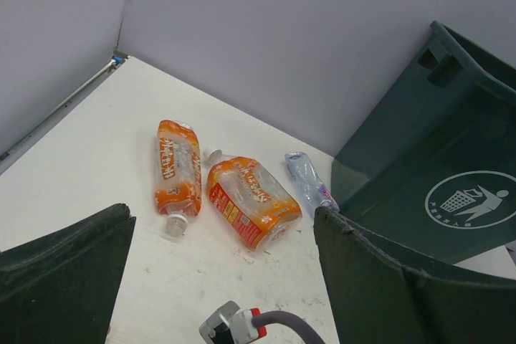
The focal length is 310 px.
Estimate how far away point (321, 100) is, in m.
0.693
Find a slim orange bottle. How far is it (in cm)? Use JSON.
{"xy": [177, 154], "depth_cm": 49.6}
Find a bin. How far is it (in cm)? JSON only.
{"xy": [435, 164], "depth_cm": 46.1}
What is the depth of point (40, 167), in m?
0.435
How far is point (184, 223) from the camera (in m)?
0.431
